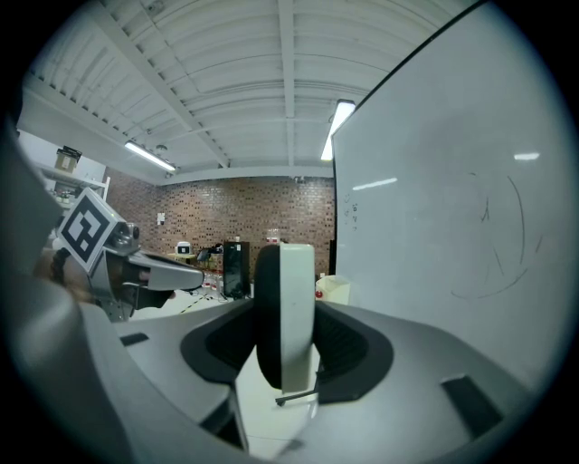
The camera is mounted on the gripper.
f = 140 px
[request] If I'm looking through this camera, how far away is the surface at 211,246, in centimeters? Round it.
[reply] About 278 centimeters
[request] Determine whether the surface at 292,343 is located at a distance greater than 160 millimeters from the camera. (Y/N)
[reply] N
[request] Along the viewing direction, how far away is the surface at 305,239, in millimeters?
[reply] About 2739 millimeters
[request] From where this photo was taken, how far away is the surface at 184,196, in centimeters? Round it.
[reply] About 288 centimeters
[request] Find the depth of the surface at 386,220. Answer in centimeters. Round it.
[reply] About 36 centimeters
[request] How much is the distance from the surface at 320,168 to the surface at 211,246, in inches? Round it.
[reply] About 118 inches
